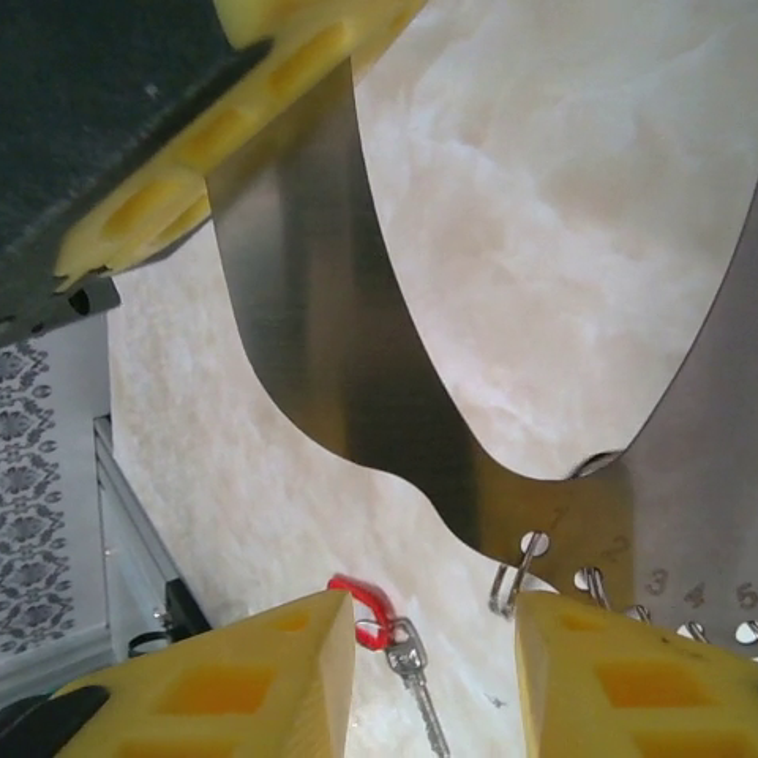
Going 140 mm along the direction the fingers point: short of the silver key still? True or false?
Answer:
False
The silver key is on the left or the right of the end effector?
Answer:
Left, judging by the image.
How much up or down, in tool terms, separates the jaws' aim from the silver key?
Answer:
Around 125 mm down, I think.
